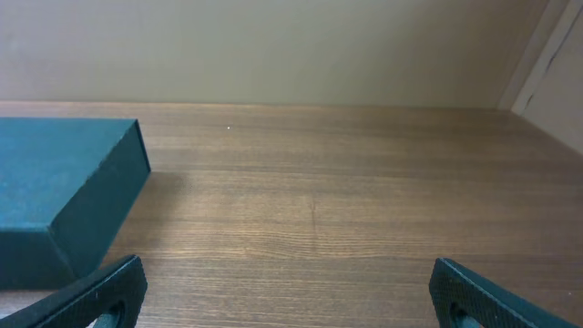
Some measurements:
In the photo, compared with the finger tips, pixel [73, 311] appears lower.
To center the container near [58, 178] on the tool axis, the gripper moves 0.21 metres left and 0.05 metres down.
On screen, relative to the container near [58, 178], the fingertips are lower.
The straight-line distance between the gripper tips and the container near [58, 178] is 0.27 metres.
